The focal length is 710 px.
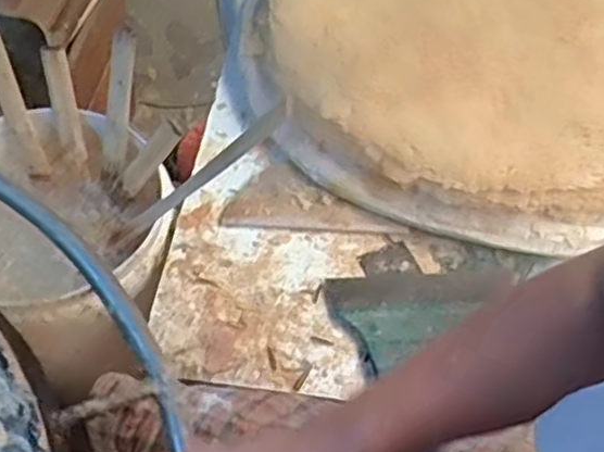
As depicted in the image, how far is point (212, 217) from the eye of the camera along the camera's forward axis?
83.4 centimetres

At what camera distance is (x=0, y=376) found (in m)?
0.511

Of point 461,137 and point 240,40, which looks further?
point 240,40

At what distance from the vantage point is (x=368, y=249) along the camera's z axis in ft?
2.667

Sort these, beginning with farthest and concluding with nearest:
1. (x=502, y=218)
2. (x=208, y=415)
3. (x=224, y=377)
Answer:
(x=502, y=218) → (x=224, y=377) → (x=208, y=415)

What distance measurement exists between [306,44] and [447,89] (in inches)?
7.18

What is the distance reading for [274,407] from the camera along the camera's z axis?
2.076 feet

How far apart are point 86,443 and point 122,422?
0.224 feet

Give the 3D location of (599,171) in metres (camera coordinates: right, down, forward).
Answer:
(0.329, -0.061, 0.769)

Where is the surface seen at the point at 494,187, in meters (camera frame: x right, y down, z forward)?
(0.212, -0.042, 0.770)

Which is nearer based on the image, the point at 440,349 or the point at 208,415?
the point at 440,349

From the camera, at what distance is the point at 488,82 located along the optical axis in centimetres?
88.1

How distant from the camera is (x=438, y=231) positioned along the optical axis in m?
0.806

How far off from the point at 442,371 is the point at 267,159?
0.504 meters

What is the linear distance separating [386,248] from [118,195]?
13.49 inches

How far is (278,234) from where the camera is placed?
2.687ft

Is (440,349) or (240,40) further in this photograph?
(240,40)

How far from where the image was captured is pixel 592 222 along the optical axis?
2.605ft

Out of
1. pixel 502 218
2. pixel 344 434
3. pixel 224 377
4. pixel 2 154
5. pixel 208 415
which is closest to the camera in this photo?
pixel 344 434

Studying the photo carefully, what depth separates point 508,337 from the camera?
0.416 metres

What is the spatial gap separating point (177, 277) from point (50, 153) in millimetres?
262

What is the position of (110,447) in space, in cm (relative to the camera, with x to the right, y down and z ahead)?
(-17.6, 20.4, 66.8)

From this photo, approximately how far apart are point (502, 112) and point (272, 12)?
33.2 cm
